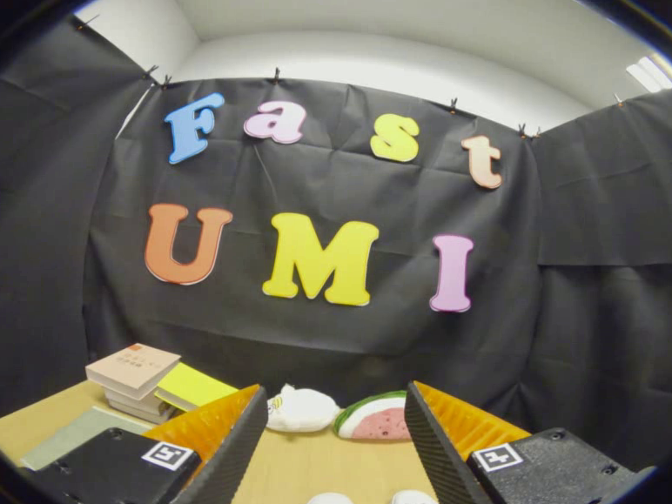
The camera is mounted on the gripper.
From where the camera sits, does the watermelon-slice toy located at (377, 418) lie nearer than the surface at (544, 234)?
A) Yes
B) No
A) Yes
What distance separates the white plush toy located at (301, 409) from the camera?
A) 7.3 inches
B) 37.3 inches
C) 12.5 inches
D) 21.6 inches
D) 21.6 inches
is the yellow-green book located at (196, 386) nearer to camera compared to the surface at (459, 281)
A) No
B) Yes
B) Yes
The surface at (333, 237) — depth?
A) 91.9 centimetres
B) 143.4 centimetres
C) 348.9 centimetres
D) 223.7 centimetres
A) 91.9 centimetres
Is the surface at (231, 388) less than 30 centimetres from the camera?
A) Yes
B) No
B) No
